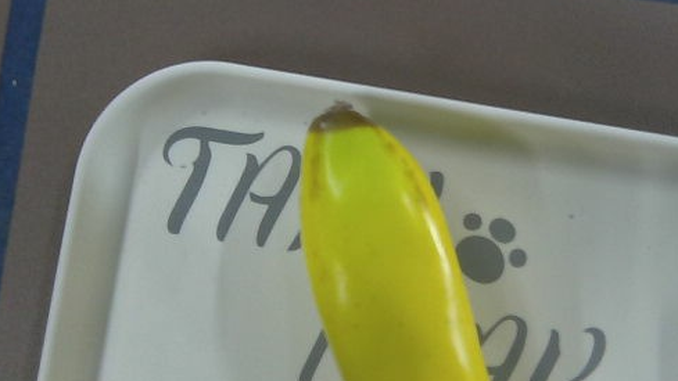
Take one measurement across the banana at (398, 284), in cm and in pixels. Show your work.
Real size ~ 3.2 cm
Endpoints: (318, 308), (458, 268)
Size in the image = sqrt((458 - 318)**2 + (308 - 268)**2) = 146 px
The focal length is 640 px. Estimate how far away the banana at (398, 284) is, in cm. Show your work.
Depth = focal length * real size / size in the image = 640 * 3.2 / 146 = 14.0 cm
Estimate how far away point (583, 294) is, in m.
0.177
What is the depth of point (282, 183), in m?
0.178
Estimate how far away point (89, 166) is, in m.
0.170
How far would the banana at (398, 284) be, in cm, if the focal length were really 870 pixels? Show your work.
Depth = focal length * real size / size in the image = 870 * 3.2 / 146 = 19.1 cm
